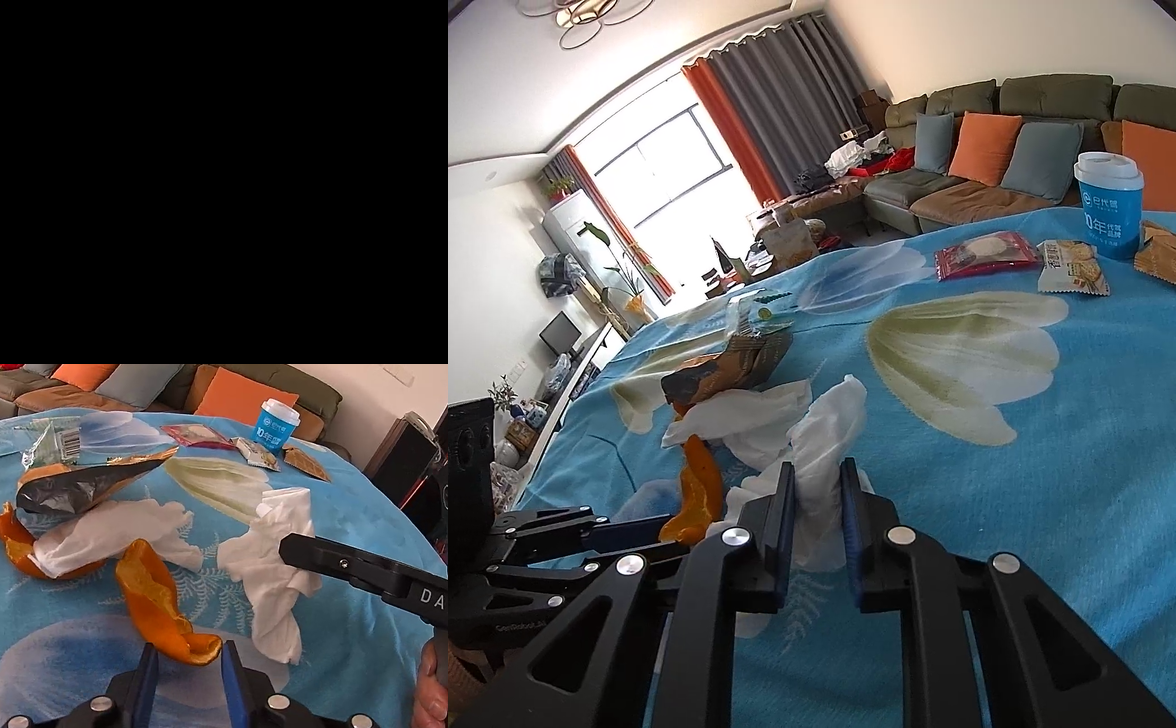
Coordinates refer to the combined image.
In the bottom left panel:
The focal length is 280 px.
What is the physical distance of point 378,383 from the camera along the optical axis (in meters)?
1.268

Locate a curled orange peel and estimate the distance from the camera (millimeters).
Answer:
(167, 613), 127 millimeters

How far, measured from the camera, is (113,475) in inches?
5.41

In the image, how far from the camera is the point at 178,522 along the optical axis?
172mm

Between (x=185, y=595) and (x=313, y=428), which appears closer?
(x=185, y=595)

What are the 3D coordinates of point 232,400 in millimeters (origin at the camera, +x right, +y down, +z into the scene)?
(60, -710, 1239)

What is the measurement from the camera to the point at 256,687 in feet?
0.293

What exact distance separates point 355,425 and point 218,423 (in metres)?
1.429

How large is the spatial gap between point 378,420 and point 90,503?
1.772 m

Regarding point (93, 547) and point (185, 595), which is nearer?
point (93, 547)

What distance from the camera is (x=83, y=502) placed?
0.440 feet

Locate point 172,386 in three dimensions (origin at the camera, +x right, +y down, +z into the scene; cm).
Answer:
(-25.0, -89.1, 134.3)

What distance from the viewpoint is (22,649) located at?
0.097 meters

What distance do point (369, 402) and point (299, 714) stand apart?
5.890 ft

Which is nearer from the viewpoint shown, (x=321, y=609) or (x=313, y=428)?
(x=321, y=609)

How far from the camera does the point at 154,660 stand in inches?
4.09

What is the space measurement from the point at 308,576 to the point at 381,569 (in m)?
0.051

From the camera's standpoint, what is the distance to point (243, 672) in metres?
0.097
